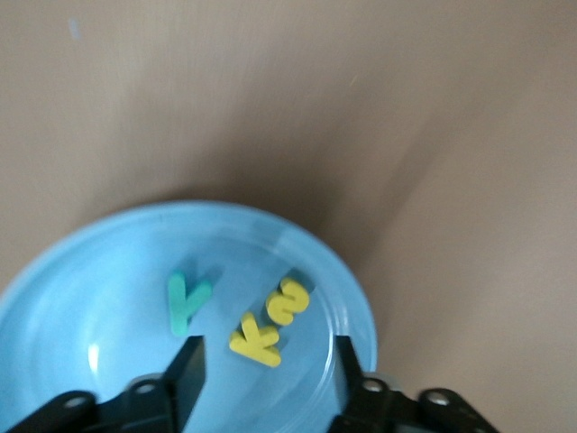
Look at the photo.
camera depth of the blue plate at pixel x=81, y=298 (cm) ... 17.4
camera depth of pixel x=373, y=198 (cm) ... 20.2
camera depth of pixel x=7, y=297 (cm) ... 15.2
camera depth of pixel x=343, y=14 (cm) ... 17.3
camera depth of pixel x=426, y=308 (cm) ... 22.8
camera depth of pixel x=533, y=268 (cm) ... 23.8
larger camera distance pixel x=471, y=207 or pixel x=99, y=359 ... pixel x=471, y=207
